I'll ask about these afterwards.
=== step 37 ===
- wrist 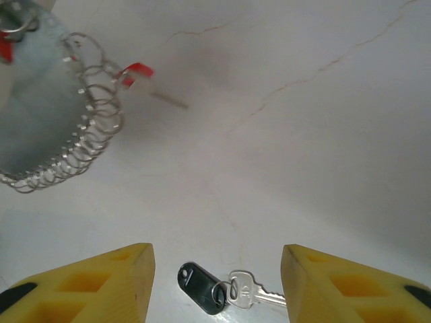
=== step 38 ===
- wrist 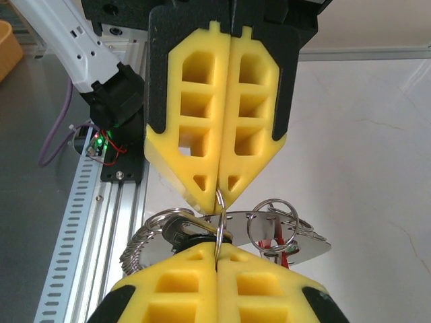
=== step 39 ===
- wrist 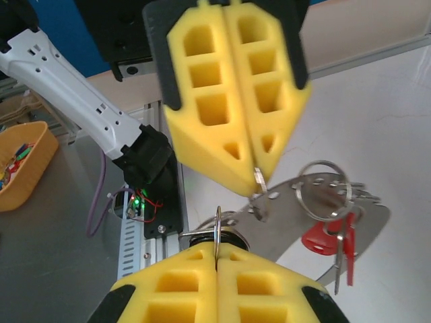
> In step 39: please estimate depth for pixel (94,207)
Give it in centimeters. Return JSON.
{"value_cm": 53.5}
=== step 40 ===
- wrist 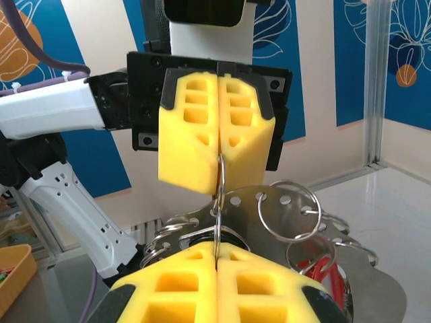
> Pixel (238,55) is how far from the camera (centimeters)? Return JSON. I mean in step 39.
{"value_cm": 8.8}
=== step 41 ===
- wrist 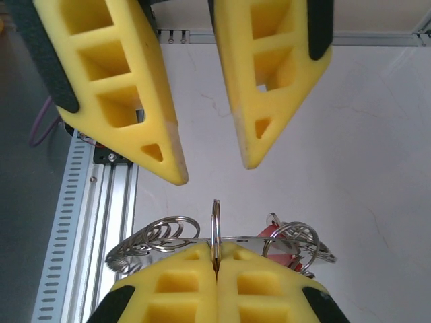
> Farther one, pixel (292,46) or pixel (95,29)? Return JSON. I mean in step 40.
{"value": "pixel (292,46)"}
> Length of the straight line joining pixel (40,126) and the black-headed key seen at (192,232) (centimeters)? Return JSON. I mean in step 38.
{"value_cm": 54.3}
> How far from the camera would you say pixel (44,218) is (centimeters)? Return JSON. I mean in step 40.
{"value_cm": 68.8}
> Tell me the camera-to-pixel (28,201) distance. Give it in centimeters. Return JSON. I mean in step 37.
{"value_cm": 38.5}
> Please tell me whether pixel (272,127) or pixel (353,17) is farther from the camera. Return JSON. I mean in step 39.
{"value": "pixel (353,17)"}
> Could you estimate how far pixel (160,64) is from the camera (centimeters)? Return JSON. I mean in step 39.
{"value_cm": 8.5}
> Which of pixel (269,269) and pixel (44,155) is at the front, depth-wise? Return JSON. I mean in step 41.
{"value": "pixel (269,269)"}
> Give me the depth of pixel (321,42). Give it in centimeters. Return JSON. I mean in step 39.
{"value_cm": 68.7}
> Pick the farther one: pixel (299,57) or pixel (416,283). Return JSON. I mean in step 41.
{"value": "pixel (416,283)"}
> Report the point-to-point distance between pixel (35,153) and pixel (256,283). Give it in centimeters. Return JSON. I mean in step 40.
{"value_cm": 39.3}
